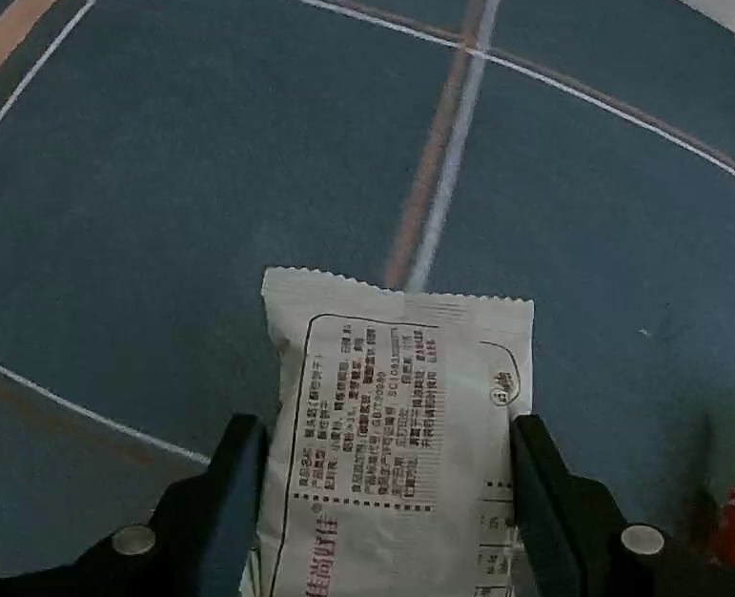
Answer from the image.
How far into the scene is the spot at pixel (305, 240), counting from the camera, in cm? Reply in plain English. Roughly 22.0 cm from the viewpoint.
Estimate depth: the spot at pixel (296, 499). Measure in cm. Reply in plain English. It's roughly 11.1 cm from the lens.
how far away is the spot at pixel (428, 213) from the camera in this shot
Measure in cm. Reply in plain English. 23.5 cm.
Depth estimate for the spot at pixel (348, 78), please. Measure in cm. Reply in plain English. Maybe 25.5 cm.
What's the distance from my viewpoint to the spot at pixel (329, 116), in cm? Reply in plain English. The spot at pixel (329, 116) sits about 24.5 cm away.
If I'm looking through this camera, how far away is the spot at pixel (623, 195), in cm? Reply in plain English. It's about 26.0 cm away.
